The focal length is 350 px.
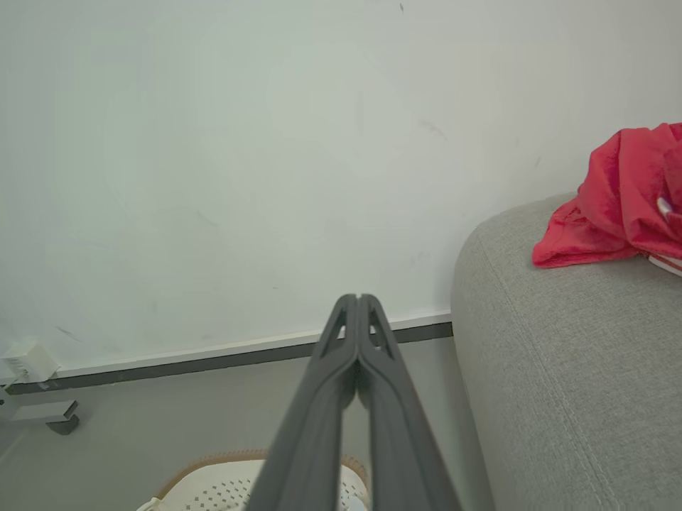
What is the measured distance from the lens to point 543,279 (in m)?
0.310

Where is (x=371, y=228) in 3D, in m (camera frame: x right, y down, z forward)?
(0.054, -0.048, 0.635)

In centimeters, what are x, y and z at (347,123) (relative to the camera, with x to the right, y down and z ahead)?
(0.9, -20.3, 55.3)

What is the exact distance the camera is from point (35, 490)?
67.1 centimetres

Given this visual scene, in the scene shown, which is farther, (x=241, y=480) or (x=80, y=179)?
(x=80, y=179)

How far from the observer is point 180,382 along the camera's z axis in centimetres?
84.6

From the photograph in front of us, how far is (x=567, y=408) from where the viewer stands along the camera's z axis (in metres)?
0.216

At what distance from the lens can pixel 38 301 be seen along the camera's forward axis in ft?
2.618

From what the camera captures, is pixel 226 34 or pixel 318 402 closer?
pixel 318 402

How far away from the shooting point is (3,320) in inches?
33.02

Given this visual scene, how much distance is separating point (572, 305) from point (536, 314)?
2.9 centimetres

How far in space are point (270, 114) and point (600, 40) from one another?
480 mm

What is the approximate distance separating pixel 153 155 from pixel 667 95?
80.4 cm

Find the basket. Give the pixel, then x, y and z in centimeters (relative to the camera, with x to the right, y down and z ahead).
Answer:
(221,482), at (-17.0, 31.9, 46.6)

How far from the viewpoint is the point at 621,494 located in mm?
163

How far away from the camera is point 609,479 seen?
172 mm

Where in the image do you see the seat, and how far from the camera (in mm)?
[606, 369], 215 mm

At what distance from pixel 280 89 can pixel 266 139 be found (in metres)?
0.079

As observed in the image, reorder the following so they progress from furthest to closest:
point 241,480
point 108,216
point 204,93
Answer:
point 108,216, point 204,93, point 241,480
